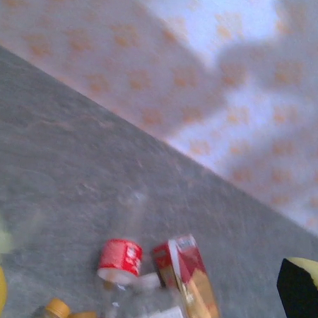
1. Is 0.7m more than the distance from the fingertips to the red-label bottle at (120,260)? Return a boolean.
true
